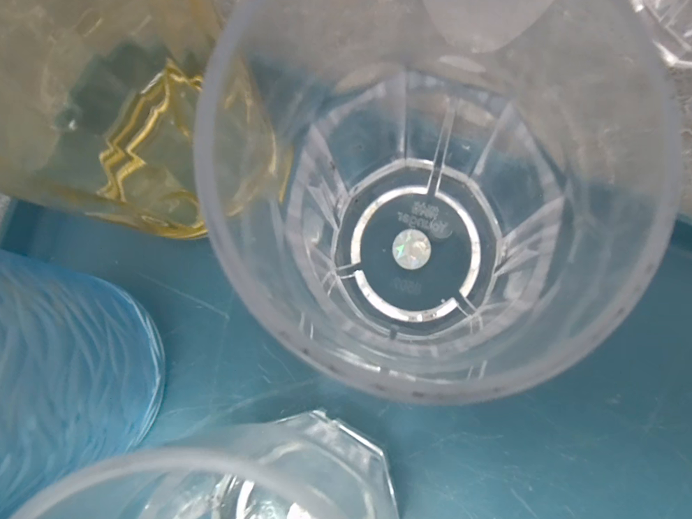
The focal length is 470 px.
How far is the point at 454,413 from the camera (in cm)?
15.9

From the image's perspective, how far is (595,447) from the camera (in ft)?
0.494

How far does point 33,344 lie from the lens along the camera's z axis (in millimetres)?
118

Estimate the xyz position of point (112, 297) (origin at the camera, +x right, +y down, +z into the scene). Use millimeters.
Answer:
(-76, 13, 165)

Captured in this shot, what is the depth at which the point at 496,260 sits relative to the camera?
16.2 cm

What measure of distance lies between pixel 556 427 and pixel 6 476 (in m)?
0.156

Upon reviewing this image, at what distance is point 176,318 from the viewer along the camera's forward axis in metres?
0.178

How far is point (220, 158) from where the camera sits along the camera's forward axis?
8.8 centimetres

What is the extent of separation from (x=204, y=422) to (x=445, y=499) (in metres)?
0.090

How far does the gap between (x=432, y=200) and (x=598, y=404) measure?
0.090 m

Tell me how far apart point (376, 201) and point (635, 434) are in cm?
12.0

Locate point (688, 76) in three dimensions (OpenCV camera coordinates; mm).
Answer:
(129, -64, 169)

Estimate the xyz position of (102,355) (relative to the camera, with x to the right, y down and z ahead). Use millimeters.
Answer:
(-70, 27, 145)

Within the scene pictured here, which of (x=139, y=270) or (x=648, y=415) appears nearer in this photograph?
(x=648, y=415)

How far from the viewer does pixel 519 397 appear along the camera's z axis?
0.156m

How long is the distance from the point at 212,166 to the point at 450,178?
0.103 meters

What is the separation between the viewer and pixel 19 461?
0.114 metres

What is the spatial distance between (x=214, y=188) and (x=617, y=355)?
0.144 meters

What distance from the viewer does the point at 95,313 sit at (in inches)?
5.80
